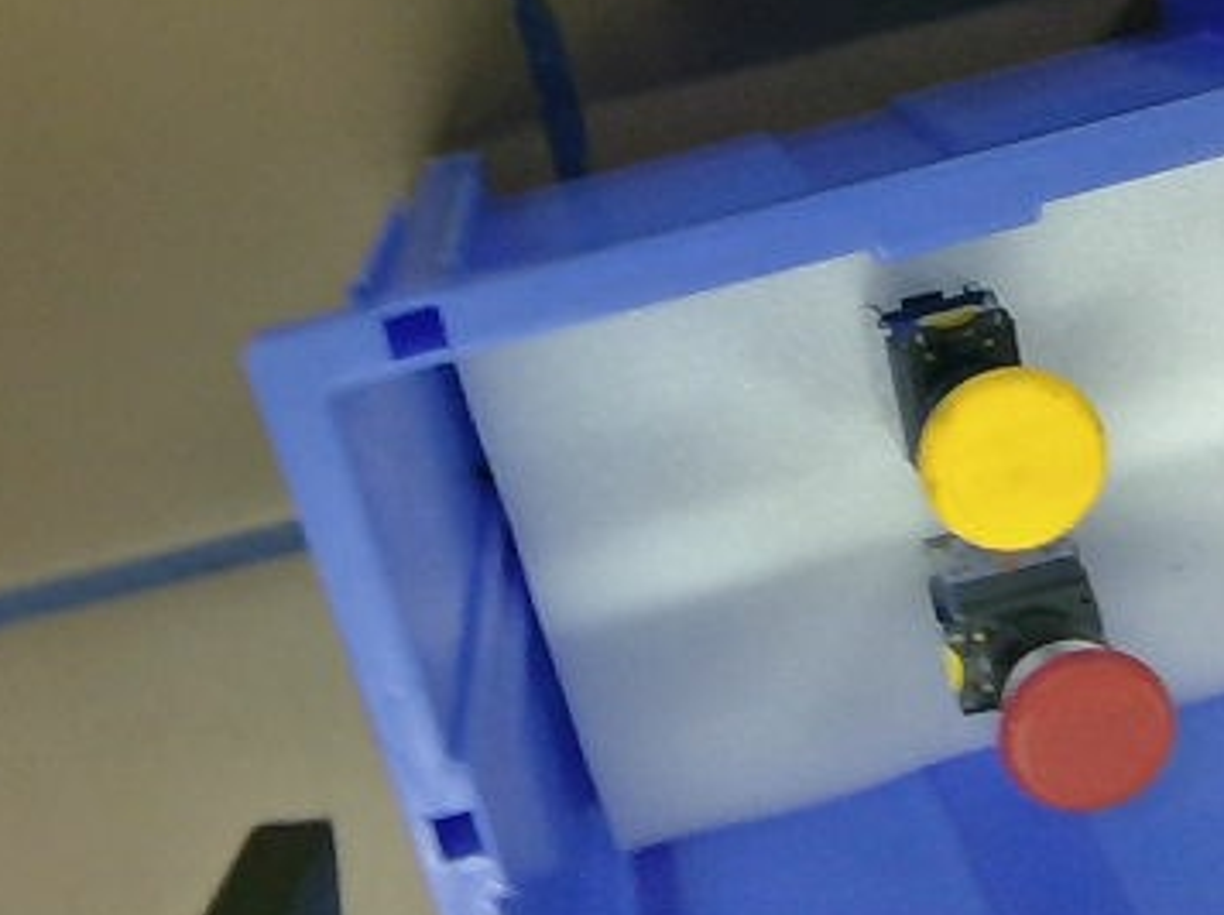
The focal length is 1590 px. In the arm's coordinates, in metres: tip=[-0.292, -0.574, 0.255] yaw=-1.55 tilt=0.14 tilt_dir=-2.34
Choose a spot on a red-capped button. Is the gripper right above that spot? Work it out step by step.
Red-capped button: pixel (1088, 721)
Spot straight below the gripper: (650, 315)
Offset right in the image ≈ 0.084 m
Offset up in the image ≈ -0.075 m
Image right, in the arm's axes = (cos(yaw), sin(yaw)) = (cos(-1.55), sin(-1.55)) = (0.021, -1.000)
Image up, in the arm's axes = (-sin(yaw), cos(yaw)) = (1.000, 0.021)
Move = offset right × image right + offset up × image up = 0.084 × (0.021, -1.000) + (-0.075) × (1.000, 0.021) = (-0.073, -0.086) m
Target = tip + move = (-0.292, -0.574) + (-0.073, -0.086) = (-0.365, -0.660) m
Distance to move = √((-0.073)² + (-0.086)²) = 0.113 m
Lined up (within 0.02 m)? 0.113 ≥ 0.02, so no
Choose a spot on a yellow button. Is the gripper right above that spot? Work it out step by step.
Yellow button: pixel (1013, 447)
Spot straight below the gripper: (650, 315)
Offset right in the image ≈ 0.069 m
Offset up in the image ≈ -0.015 m
Image right, in the arm's axes = (cos(yaw), sin(yaw)) = (cos(-1.55), sin(-1.55)) = (0.021, -1.000)
Image up, in the arm's axes = (-sin(yaw), cos(yaw)) = (1.000, 0.021)
Move = offset right × image right + offset up × image up = 0.069 × (0.021, -1.000) + (-0.015) × (1.000, 0.021) = (-0.014, -0.069) m
Target = tip + move = (-0.292, -0.574) + (-0.014, -0.069) = (-0.306, -0.643) m
Distance to move = √((-0.014)² + (-0.069)²) = 0.070 m
Lined up (within 0.02 m)? 0.070 ≥ 0.02, so no
